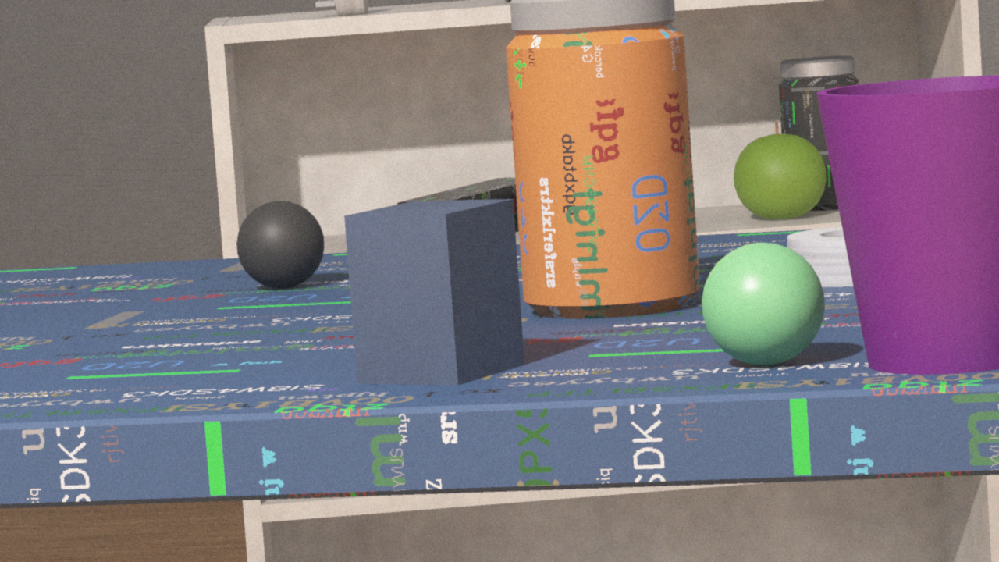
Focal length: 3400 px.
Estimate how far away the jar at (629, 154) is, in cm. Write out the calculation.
True size ~ 7.1 cm
Edge pixels: (515, 162), (691, 150)
Apparent size = sqrt((691 - 515)**2 + (162 - 150)**2) = 176 px
Distance = focal length * true size / apparent size = 3400 * 7.1 / 176 = 137.2 cm
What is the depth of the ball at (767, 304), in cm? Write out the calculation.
True size ~ 4.2 cm
Edge pixels: (702, 304), (824, 304)
Apparent size = 824 - 702 = 122 px
Distance = focal length * true size / apparent size = 3400 * 4.2 / 122 = 117.0 cm
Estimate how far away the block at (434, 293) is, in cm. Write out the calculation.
True size ~ 6.9 cm
Edge pixels: (428, 200), (441, 384)
Apparent size = sqrt((441 - 428)**2 + (384 - 200)**2) = 184 px
Distance = focal length * true size / apparent size = 3400 * 6.9 / 184 = 127.5 cm
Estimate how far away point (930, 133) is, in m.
1.12
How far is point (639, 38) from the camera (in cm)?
133.9
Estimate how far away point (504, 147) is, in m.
2.92
